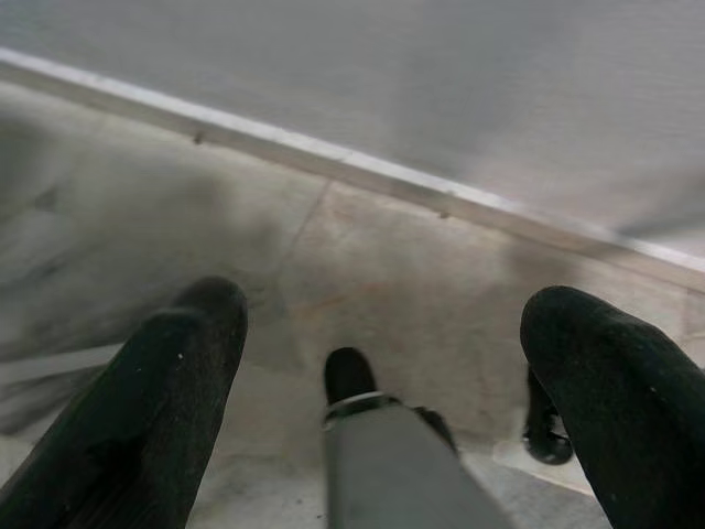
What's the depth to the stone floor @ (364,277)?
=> The camera is 0.628 metres from the stone floor @ (364,277).
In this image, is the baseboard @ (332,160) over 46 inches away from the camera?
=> nope
